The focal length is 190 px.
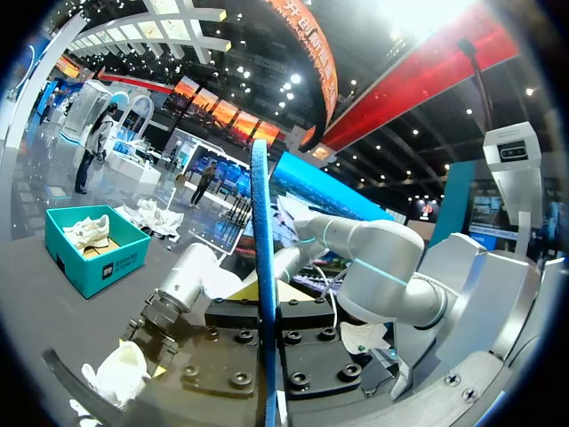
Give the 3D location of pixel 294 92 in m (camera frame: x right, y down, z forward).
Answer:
(0.501, -3.652, 4.896)

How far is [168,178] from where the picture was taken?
18.100 ft

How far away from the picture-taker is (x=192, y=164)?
616.7cm

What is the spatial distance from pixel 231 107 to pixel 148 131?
3.303 m

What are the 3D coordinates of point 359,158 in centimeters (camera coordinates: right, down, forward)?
(334.5, -222.6, 702.3)

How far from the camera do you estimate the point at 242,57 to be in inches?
159.94

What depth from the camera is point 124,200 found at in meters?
2.751

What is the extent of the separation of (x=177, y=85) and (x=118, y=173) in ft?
13.871

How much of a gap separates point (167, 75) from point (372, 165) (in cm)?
919.3

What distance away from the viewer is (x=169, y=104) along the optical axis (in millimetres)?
5421

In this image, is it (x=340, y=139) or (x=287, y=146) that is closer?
(x=340, y=139)

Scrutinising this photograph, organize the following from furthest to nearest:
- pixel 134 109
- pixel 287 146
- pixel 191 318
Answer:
pixel 287 146
pixel 134 109
pixel 191 318

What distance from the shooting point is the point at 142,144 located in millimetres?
4155

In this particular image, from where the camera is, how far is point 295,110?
18.867 feet

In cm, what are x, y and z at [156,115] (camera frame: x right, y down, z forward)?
(-469.8, -375.7, 539.8)

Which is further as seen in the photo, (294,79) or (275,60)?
(294,79)

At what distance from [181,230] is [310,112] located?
16.938 feet

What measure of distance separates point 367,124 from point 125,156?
676.8 cm

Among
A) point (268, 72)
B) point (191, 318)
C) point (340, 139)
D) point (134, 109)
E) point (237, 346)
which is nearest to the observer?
point (237, 346)

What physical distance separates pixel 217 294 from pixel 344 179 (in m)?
7.655

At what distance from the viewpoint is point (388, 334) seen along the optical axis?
33.39 inches

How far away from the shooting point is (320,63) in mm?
2937

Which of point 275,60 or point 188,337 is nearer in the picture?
point 188,337
